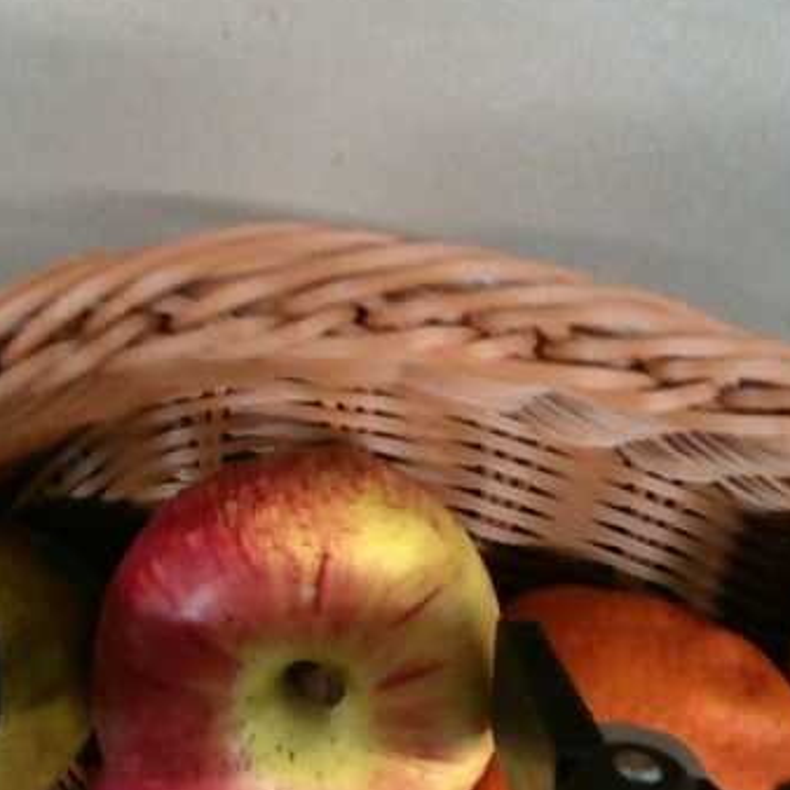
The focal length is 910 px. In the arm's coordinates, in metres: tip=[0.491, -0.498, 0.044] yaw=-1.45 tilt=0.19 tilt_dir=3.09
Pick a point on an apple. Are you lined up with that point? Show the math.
Apple: at (294, 664)
Where the gripper would land: (243, 674)
Gap right in the picture ≈ 0.011 m
Gap up in the picture ≈ 0.012 m
Picture right, in the arm's axes = (cos(yaw), sin(yaw)) = (cos(-1.45), sin(-1.45)) = (0.121, -0.993)
Picture up, in the arm's axes = (-sin(yaw), cos(yaw)) = (0.993, 0.121)
Move = gap right * picture right + gap up * picture up = 0.011 * (0.121, -0.993) + 0.012 * (0.993, 0.121) = (0.013, -0.009) m
Target = tip + move = (0.491, -0.498) + (0.013, -0.009) = (0.504, -0.507) m
Length of the move = sqrt(0.013^2 + (-0.009)^2) = 0.016 m
Lined up (within 0.02 m)? 0.016 < 0.02, so yes
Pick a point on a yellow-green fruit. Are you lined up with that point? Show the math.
Yellow-green fruit: at (38, 669)
Where the gripper would land: (243, 674)
Gap right in the picture ≈ -0.035 m
Gap up in the picture ≈ 0.006 m
Picture right, in the arm's axes = (cos(yaw), sin(yaw)) = (cos(-1.45), sin(-1.45)) = (0.121, -0.993)
Picture up, in the arm's axes = (-sin(yaw), cos(yaw)) = (0.993, 0.121)
Move = gap right * picture right + gap up * picture up = -0.035 * (0.121, -0.993) + 0.006 * (0.993, 0.121) = (0.002, 0.035) m
Target = tip + move = (0.491, -0.498) + (0.002, 0.035) = (0.493, -0.463) m
Length of the move = sqrt(0.002^2 + 0.035^2) = 0.035 m
Lined up (within 0.02 m)? 0.035 >= 0.02, so no
